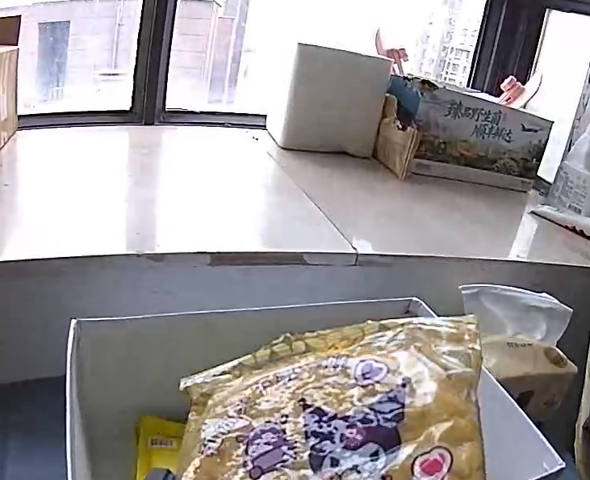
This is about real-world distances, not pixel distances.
est. distance point column 458, row 236 to point column 129, row 94 - 655 mm
point column 129, row 94 or point column 310, row 344 farther away - Point column 129, row 94
3D distance between point column 314, row 217 and point column 519, row 146 - 520 mm
camera-to-point column 519, row 146 distance - 846 mm
